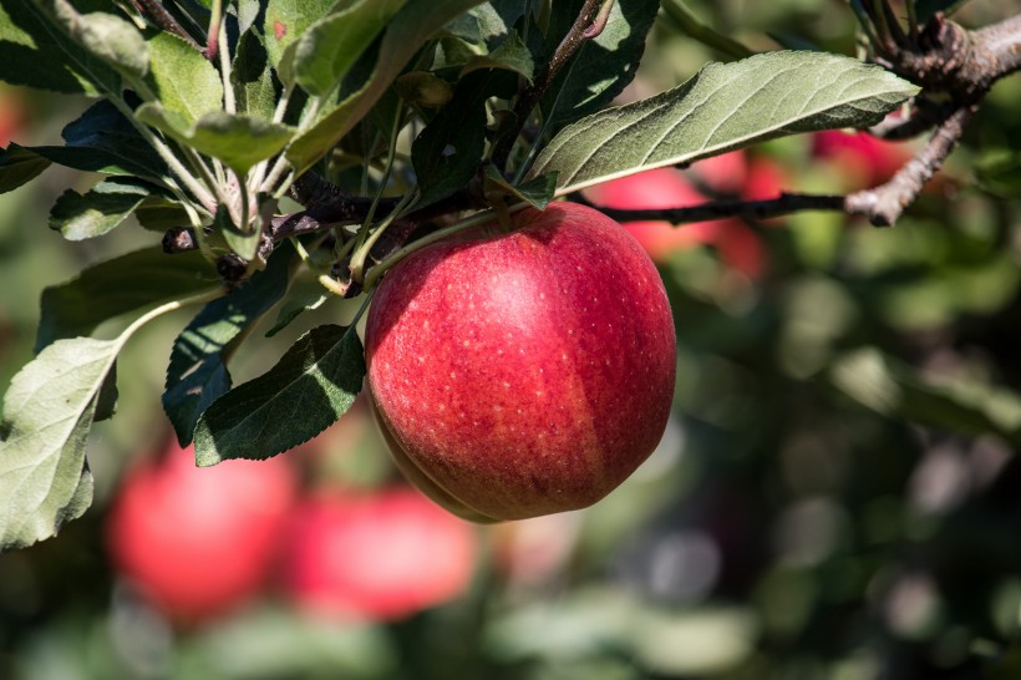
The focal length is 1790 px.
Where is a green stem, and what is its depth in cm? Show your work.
Position in the image: (167, 156)
Endpoints: (112, 96), (216, 211)
Apparent size = sqrt((216 - 112)**2 + (211 - 96)**2) = 155 px
Actual size ~ 3.6 cm
Distance = focal length * actual size / apparent size = 1790 * 3.6 / 155 = 41.6 cm
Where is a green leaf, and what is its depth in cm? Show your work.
Position in the image: (724, 115)
Endpoints: (537, 160), (910, 85)
Apparent size = sqrt((910 - 537)**2 + (160 - 85)**2) = 380 px
Actual size ~ 9.0 cm
Distance = focal length * actual size / apparent size = 1790 * 9.0 / 380 = 42.4 cm
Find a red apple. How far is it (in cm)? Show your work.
Position in the image: (522, 363)
Endpoints: (405, 472), (644, 253)
Apparent size = sqrt((644 - 405)**2 + (472 - 253)**2) = 324 px
Actual size ~ 7.9 cm
Distance = focal length * actual size / apparent size = 1790 * 7.9 / 324 = 43.6 cm
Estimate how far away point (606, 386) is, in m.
0.433
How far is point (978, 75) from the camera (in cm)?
49.3
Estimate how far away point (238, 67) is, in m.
0.422
